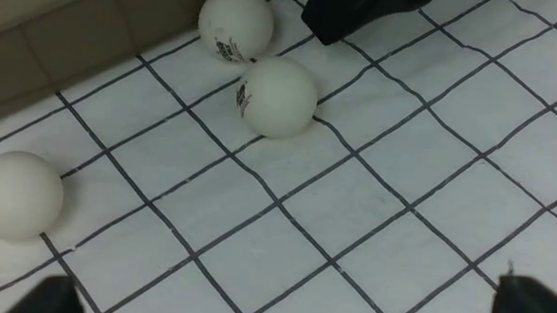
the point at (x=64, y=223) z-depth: 39.7 cm
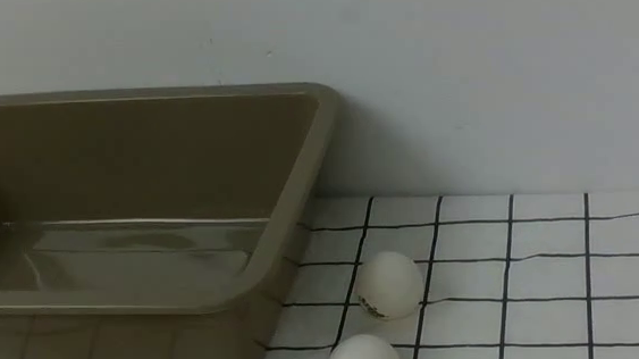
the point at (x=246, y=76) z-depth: 70.2 cm
